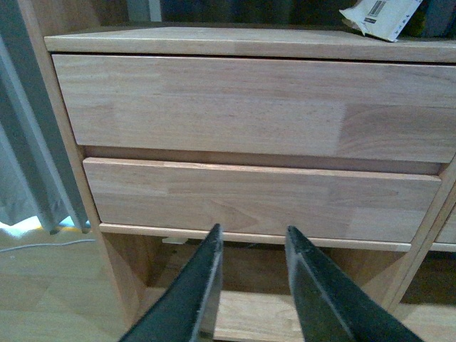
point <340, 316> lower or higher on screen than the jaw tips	lower
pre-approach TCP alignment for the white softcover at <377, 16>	19.4cm to the right, 6.5cm up
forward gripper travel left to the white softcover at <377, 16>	35.8cm
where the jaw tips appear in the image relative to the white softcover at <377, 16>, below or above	below
